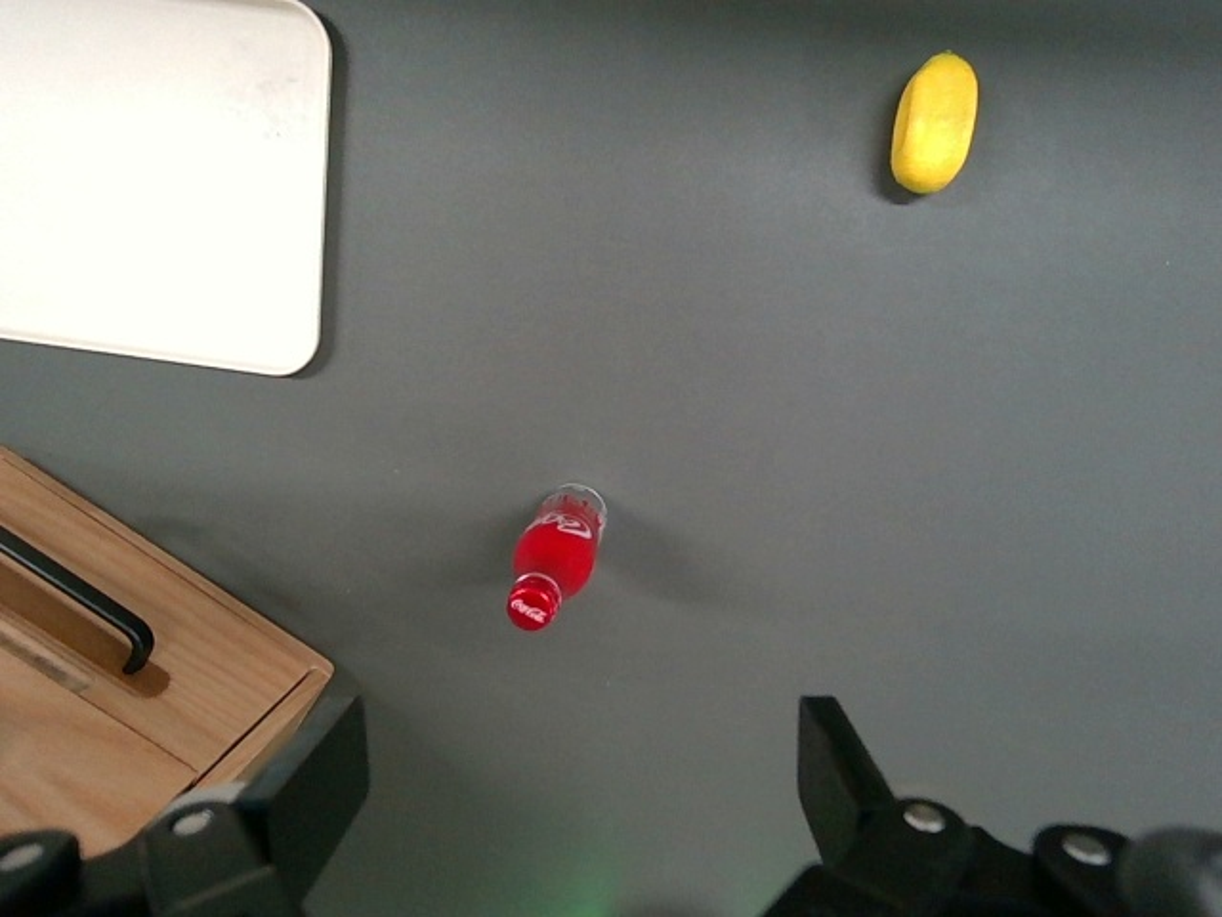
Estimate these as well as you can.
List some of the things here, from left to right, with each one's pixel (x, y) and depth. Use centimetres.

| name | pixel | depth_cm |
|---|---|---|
| wooden drawer box | [92, 749] | 43.7 |
| white tray | [163, 163] | 55.3 |
| red coca-cola bottle | [554, 556] | 45.7 |
| yellow plastic fruit | [936, 115] | 48.3 |

